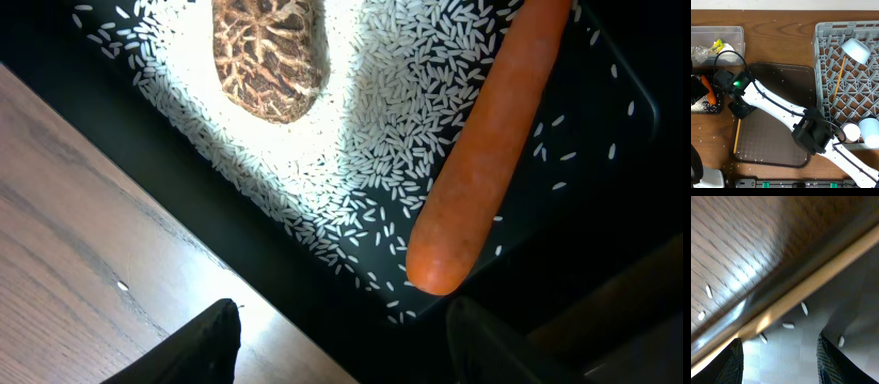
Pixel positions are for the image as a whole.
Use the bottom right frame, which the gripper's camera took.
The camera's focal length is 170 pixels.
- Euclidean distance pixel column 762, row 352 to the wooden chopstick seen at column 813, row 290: 2 inches.
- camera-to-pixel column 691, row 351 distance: 5 inches.
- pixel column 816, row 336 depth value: 4 inches.
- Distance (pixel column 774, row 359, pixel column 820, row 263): 3 inches.
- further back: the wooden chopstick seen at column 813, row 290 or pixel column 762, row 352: Pixel column 762, row 352.
